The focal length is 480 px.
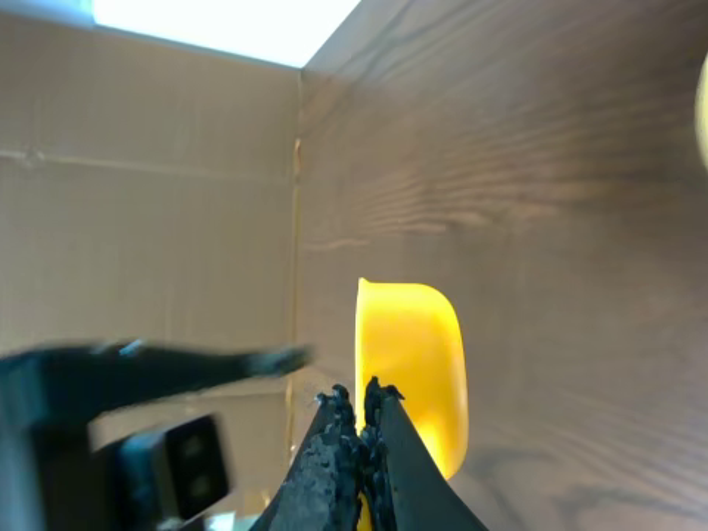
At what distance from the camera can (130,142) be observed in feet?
2.508

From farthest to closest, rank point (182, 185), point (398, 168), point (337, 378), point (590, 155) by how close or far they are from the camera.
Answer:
point (182, 185) → point (337, 378) → point (398, 168) → point (590, 155)

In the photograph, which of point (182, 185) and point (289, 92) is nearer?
point (182, 185)

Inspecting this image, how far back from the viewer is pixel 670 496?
276 millimetres

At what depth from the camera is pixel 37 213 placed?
70.8cm

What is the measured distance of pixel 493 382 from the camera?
1.342 feet

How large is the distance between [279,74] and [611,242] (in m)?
0.723

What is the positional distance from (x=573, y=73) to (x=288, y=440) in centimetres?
75.5

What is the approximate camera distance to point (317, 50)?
0.820m

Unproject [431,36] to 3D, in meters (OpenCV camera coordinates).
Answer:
(0.083, -0.247, 0.512)

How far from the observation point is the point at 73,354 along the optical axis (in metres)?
0.127

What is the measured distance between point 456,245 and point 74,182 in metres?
0.605

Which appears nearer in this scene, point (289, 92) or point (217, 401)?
point (217, 401)

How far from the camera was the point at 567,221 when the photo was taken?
0.347 meters

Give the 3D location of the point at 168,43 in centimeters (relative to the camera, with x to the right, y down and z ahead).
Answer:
(-31.1, -37.3, 79.2)

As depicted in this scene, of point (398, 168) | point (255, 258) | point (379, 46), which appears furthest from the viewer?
point (255, 258)

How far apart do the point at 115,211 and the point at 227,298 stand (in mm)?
229

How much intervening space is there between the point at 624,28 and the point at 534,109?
0.082m

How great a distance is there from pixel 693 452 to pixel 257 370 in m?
0.259

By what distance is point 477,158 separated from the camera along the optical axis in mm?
438

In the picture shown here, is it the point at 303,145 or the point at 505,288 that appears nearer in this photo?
the point at 505,288

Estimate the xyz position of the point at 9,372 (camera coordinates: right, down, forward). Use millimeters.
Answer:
(-90, 28, 123)

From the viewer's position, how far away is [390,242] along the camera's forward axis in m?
0.576
